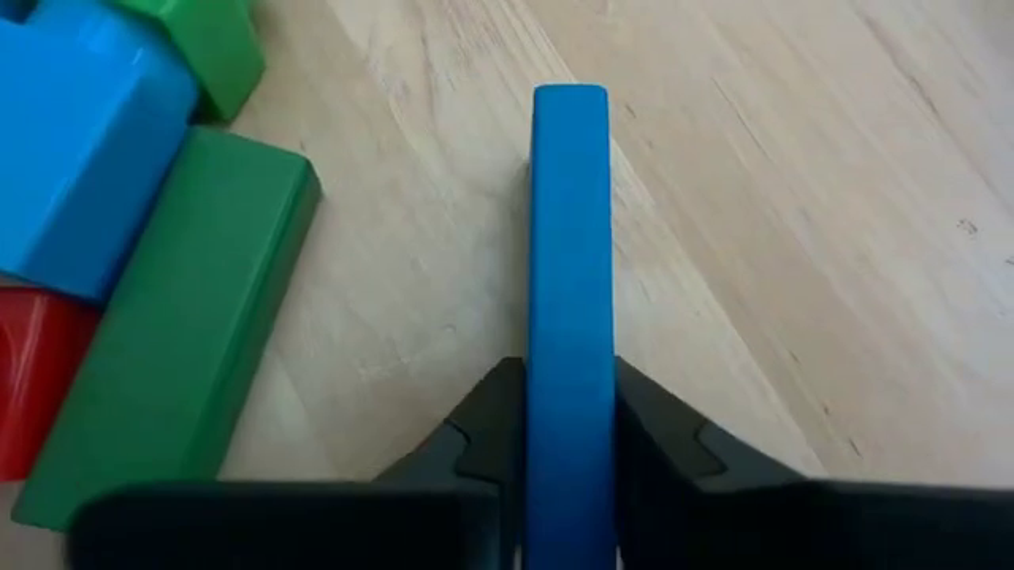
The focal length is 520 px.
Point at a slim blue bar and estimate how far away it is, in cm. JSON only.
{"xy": [572, 366], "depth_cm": 8.6}
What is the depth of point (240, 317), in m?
0.092
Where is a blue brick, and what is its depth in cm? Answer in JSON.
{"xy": [100, 86], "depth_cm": 8.2}
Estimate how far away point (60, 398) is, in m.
0.088
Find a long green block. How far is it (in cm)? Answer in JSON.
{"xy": [152, 404], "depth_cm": 8.7}
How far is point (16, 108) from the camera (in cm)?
7.8
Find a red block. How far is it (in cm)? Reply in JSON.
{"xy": [48, 323], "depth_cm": 8.6}
